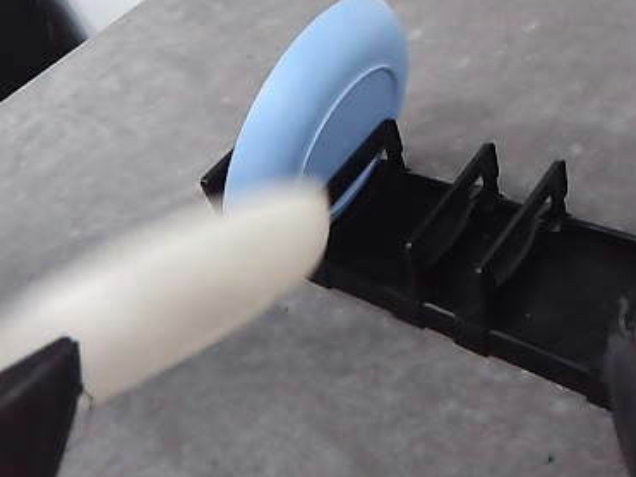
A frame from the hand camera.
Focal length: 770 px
Prompt: From this vantage point, how far off is pixel (294, 398)?
Response: Its depth is about 519 mm.

Prompt: I'd like to know the distance between pixel (16, 448) and pixel (192, 81).
Response: That's roughly 773 mm.

Prompt: What distance is pixel (192, 81) from the camera at?
Response: 844 mm, roughly.

Prompt: What is the Euclidean distance between pixel (343, 230) and pixel (9, 412)?
Response: Roughly 483 mm.

Prompt: So how far away from us is pixel (16, 448) in this picture?
Response: Approximately 104 mm.

Prompt: For this image, is the camera closer to pixel (9, 412) or not, when compared with pixel (343, 230)? Return a boolean.
Response: true

Prompt: Range to pixel (402, 283)?
Response: Pixel (402, 283) sits about 540 mm away.

